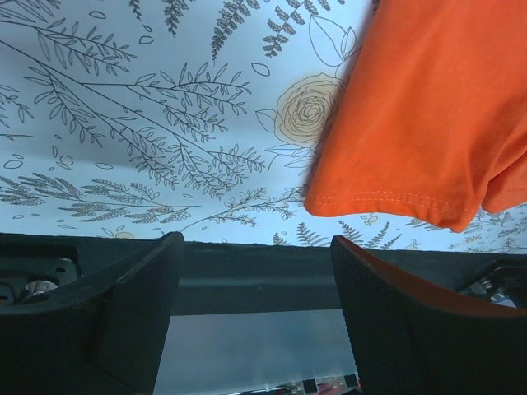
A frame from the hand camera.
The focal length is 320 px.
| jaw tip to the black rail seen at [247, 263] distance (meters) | 0.114 |
